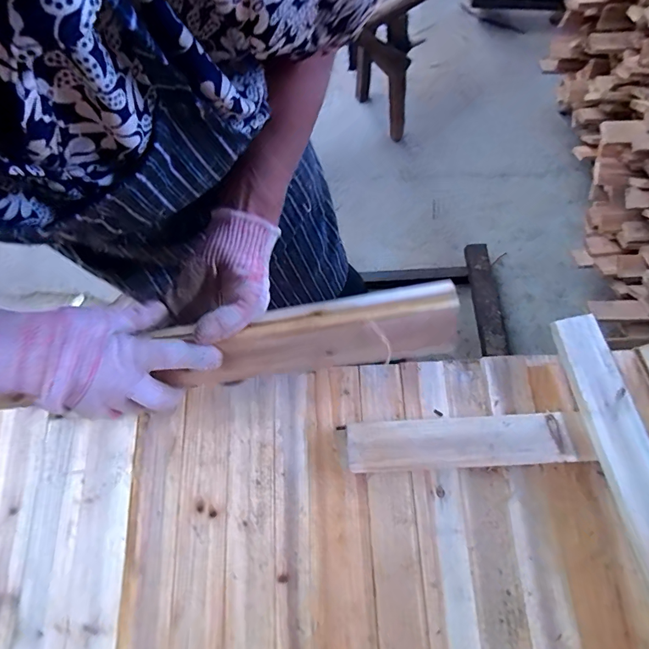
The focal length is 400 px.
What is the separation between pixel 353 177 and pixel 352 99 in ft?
0.968

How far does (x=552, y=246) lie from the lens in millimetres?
1348

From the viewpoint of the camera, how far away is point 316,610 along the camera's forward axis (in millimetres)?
419

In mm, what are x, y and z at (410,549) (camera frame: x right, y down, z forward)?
(93, 244, 438)

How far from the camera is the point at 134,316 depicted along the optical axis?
0.378m

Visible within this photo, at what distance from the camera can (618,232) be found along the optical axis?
1012mm

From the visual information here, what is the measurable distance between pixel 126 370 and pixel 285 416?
0.196 meters

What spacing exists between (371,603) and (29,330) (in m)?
0.416

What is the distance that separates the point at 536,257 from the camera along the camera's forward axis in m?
1.348

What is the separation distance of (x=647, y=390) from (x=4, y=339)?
24.95 inches

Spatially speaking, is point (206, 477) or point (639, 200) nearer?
point (206, 477)

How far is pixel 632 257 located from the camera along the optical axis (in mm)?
978

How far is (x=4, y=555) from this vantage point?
427 millimetres

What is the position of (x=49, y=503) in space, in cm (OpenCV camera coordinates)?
(-30.2, 19.7, 44.4)

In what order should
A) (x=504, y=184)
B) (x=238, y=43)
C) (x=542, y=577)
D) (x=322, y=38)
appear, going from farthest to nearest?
(x=504, y=184) → (x=542, y=577) → (x=322, y=38) → (x=238, y=43)

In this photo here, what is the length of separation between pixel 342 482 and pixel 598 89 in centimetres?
117.6

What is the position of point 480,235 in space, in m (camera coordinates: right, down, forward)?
(0.532, -0.305, 1.383)

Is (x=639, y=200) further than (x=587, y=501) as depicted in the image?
Yes

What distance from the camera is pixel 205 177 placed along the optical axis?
0.313m

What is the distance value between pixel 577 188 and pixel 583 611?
1355 millimetres

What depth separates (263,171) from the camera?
36.9cm

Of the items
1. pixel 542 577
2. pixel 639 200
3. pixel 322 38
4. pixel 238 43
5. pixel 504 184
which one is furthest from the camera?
pixel 504 184

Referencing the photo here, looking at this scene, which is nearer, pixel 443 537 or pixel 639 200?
pixel 443 537
